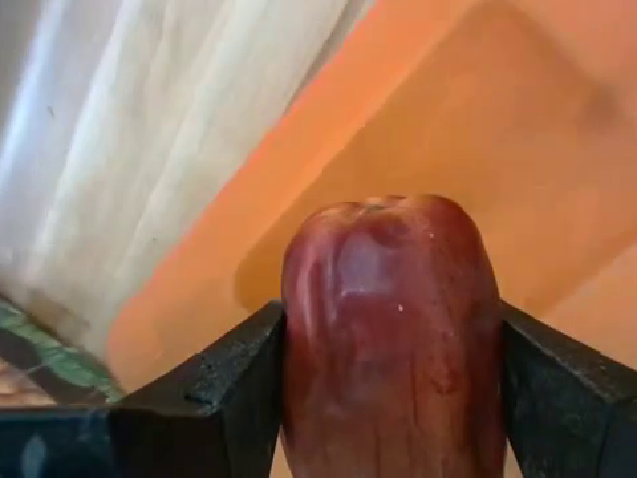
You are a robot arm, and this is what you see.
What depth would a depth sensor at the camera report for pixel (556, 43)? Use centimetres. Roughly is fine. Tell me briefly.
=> Approximately 15 cm.
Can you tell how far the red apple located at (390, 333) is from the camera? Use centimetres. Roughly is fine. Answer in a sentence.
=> It's roughly 8 cm from the lens.
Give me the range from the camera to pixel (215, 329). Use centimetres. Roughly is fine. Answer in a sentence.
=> The camera is 21 cm from pixel (215, 329).
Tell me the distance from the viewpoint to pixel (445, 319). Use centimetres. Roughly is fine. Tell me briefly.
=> About 8 cm.
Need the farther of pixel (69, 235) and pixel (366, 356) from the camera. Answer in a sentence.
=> It's pixel (69, 235).
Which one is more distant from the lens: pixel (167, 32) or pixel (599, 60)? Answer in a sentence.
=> Pixel (167, 32) is further away.
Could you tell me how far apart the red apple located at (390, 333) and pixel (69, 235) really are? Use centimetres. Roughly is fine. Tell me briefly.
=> approx 19 cm
